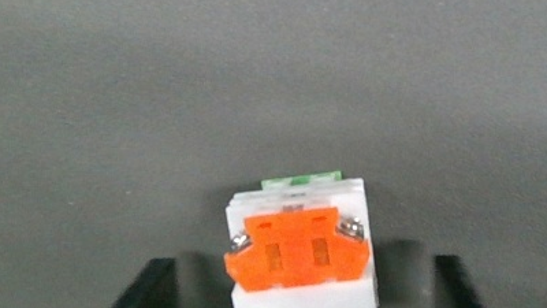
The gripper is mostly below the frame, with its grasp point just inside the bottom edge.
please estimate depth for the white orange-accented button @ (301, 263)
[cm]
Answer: 13.4 cm
